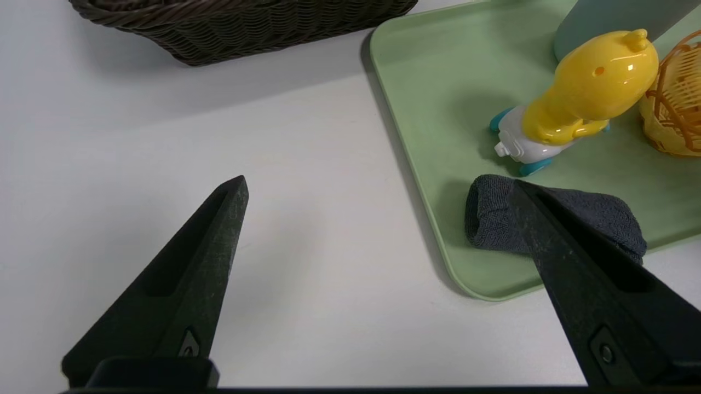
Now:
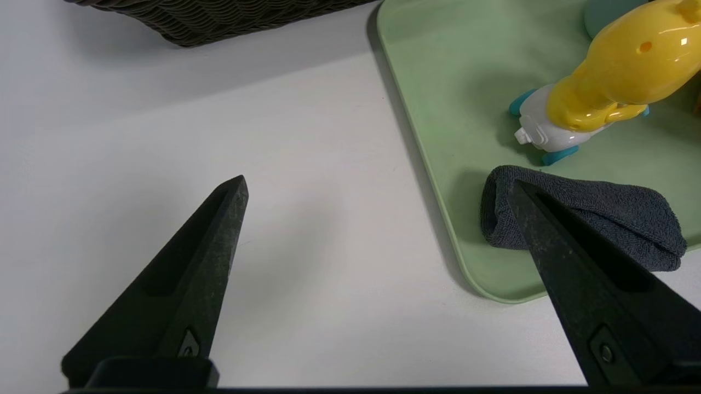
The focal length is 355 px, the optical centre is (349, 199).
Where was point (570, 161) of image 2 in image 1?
[544, 172]
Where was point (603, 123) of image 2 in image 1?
[571, 138]
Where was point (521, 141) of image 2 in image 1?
[500, 154]
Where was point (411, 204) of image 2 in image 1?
[401, 211]
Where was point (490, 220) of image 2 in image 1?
[474, 224]
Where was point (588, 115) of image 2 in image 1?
[558, 130]
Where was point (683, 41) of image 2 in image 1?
[630, 67]
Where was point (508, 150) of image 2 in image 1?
[489, 162]
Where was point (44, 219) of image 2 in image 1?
[53, 223]
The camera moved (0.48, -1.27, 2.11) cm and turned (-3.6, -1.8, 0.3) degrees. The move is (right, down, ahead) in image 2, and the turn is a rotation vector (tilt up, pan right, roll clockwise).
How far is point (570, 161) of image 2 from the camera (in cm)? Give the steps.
Match in image 1: (544, 172)
Lens distortion: small
Corrected for the turn = (544, 172) rotated by (3.6, 1.8, -0.3) degrees = (560, 148)
Shift in y = 148 − 161 = -13 px
Pixels from centre = 148 − 199 = -51 px
Depth = (focal length × move down − pixels from centre × move ahead) ÷ shift = (355 × (-1.27) − (-51) × 2.11) ÷ (-13) = (-450.85 − (-107.61)) ÷ (-13) = -343.24 ÷ (-13) = 26.4 cm
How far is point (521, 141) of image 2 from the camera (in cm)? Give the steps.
Match in image 1: (500, 154)
Lens distortion: small
Corrected for the turn = (500, 154) rotated by (3.6, 1.8, -0.3) degrees = (515, 129)
Shift in y = 129 − 141 = -12 px
Pixels from centre = 129 − 199 = -70 px
Depth = (focal length × move down − pixels from centre × move ahead) ÷ shift = (355 × (-1.27) − (-70) × 2.11) ÷ (-12) = (-450.85 − (-147.7)) ÷ (-12) = -303.15 ÷ (-12) = 25.3 cm
